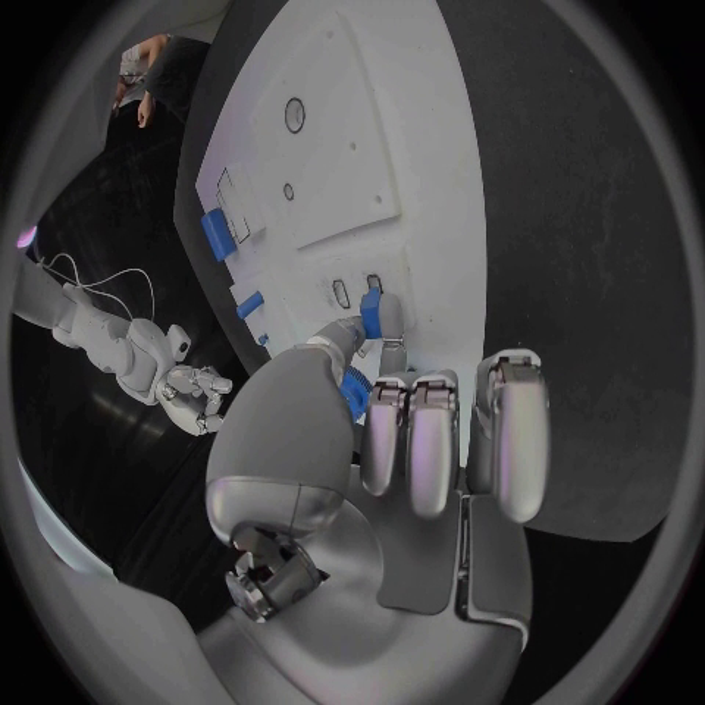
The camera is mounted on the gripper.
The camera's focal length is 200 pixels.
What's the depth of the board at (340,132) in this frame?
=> 91 mm
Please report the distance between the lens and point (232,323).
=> 444 mm
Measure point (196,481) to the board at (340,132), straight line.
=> 1287 mm
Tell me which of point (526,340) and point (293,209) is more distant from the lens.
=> Point (293,209)
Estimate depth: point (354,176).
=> 104 mm
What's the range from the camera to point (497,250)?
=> 88 mm
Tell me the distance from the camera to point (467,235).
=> 94 mm
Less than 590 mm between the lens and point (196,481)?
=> No
